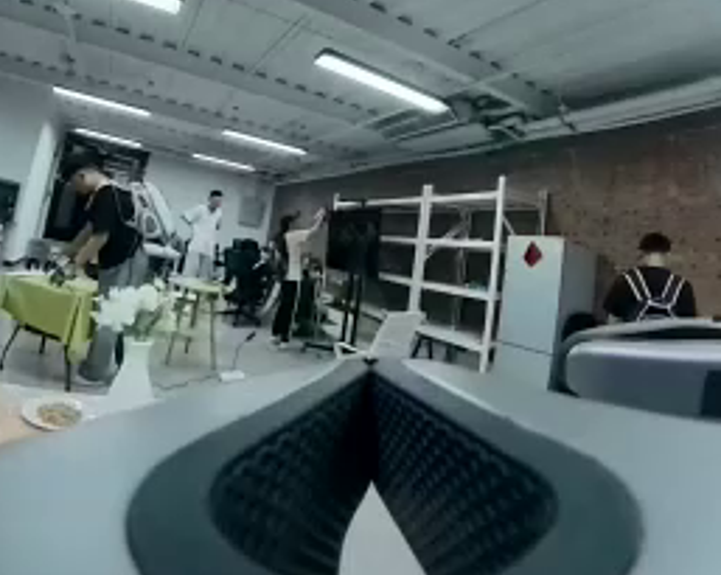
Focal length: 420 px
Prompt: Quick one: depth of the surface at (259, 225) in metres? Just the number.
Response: 5.91

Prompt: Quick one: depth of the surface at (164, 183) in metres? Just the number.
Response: 5.12

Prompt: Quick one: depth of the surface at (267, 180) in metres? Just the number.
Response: 5.83

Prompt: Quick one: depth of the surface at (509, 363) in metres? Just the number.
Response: 3.27

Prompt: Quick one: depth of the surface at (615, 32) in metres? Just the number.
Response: 2.22

